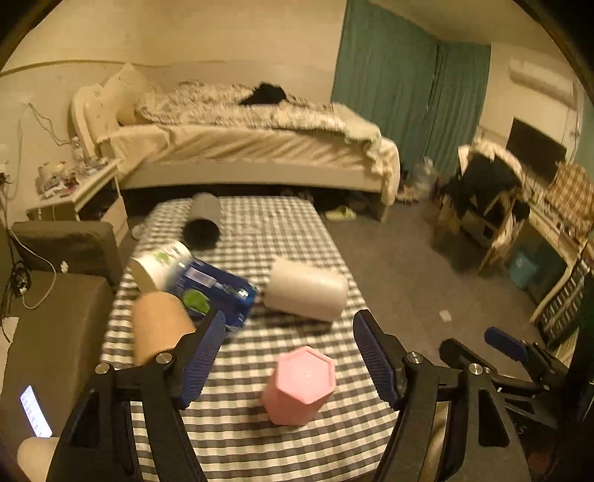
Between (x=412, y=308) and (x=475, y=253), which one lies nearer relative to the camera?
(x=412, y=308)

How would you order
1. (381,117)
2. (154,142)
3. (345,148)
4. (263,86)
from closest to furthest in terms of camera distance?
(154,142) < (345,148) < (263,86) < (381,117)

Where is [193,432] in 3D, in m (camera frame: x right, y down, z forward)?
(-0.099, 0.187, 0.169)

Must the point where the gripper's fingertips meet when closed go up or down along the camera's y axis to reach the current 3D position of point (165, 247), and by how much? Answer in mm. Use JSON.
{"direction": "up", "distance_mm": 45}

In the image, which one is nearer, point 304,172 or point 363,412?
point 363,412

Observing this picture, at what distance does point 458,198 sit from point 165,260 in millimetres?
1660

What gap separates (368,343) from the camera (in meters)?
0.094

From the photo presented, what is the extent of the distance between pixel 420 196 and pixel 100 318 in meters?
2.747

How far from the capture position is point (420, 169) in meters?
2.142

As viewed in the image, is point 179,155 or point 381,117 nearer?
point 179,155

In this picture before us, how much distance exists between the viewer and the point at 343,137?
1.169 m

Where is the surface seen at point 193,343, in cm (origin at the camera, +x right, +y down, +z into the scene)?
(-3.9, 3.7, 8.3)

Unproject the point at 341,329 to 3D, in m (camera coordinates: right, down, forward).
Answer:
(0.074, 0.105, 0.302)

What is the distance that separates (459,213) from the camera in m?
1.256

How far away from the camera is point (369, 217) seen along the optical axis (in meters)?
1.654

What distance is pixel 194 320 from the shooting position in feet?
0.916

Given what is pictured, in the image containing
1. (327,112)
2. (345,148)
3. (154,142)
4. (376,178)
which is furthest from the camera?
(327,112)

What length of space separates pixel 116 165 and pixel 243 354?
4.071 ft

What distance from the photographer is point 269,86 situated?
58.91 inches

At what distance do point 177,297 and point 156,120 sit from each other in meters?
1.364

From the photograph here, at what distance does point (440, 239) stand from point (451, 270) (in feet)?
1.325

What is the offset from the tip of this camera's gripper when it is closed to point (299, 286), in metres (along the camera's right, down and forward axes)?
(0.014, 0.005, 0.145)

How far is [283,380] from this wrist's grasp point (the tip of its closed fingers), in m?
0.065

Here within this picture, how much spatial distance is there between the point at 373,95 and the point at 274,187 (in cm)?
217.0

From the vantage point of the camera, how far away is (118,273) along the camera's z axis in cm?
60.7

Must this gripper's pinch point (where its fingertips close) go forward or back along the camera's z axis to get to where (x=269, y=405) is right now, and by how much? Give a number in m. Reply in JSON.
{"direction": "forward", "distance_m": 0.056}

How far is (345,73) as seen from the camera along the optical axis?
2084 mm
